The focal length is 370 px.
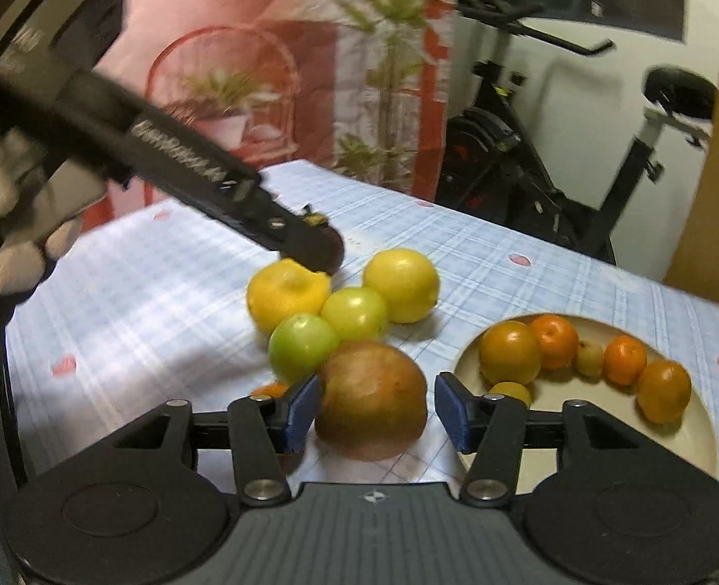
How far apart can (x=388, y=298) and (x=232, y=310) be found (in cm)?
12.9

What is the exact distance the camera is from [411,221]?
466mm

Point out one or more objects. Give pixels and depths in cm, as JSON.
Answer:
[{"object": "brownish apple", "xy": [371, 399], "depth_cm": 12.7}]

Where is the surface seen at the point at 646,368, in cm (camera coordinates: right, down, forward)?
(20.1, 5.5, 20.5)

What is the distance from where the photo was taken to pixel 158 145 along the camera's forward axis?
10.3 centimetres

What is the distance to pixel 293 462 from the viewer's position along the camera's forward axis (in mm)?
190

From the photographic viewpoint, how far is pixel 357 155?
3.560 feet

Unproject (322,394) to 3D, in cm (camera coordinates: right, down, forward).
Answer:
(-1.3, 3.6, 13.1)

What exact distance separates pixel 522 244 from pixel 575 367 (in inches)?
9.16

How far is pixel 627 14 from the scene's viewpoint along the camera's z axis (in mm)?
807

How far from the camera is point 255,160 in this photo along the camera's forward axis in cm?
96.0

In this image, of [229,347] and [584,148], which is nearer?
[229,347]

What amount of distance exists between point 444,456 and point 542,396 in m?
0.08

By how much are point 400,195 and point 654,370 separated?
424mm

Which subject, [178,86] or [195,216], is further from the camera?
[178,86]

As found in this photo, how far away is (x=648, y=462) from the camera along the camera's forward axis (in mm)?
51

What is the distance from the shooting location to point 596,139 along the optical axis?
1.03 meters

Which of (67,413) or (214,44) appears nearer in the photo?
(67,413)
